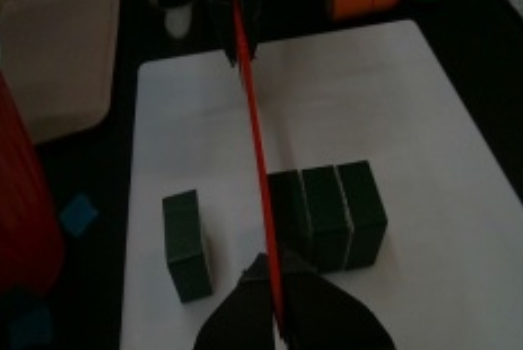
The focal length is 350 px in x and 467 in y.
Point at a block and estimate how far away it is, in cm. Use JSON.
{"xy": [185, 240], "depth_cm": 18.6}
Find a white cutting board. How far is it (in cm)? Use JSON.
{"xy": [461, 283], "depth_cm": 20.6}
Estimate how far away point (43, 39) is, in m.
0.34
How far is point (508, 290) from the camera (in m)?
0.20
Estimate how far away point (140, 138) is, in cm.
27.1
